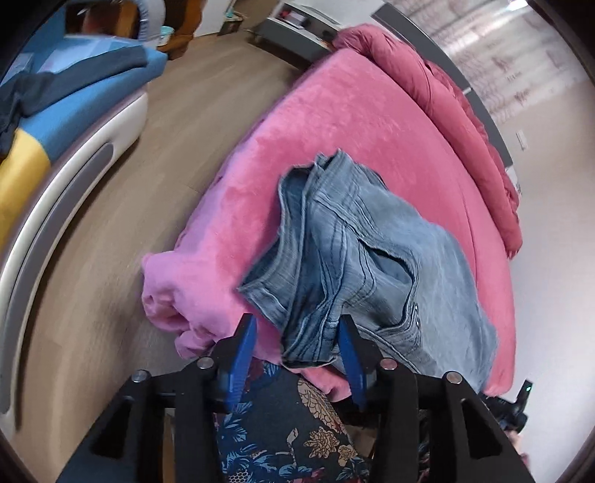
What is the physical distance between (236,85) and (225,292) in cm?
111.8

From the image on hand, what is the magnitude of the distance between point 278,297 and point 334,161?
4.83 inches

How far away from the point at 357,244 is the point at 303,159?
0.453 ft

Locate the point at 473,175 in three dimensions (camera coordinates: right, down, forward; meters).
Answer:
(0.897, -0.415, 0.842)

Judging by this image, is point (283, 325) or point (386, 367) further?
point (283, 325)

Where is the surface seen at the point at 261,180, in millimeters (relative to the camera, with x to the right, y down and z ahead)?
(-30, -71, 199)

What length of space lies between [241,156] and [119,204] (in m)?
0.513

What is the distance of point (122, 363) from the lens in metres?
0.398

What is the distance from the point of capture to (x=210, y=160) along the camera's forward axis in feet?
2.195

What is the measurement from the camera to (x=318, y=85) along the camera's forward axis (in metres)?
0.336

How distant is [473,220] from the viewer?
1.853ft

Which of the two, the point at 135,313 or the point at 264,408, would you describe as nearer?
the point at 264,408

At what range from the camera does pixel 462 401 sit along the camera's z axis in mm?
48

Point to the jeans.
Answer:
(372, 260)

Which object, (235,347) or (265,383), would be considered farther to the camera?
(265,383)

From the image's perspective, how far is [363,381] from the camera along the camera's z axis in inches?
2.66

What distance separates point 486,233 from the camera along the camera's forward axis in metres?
0.675

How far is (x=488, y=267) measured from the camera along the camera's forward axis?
1.847ft

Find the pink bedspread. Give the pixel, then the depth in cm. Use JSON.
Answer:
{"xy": [334, 123], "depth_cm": 30.1}
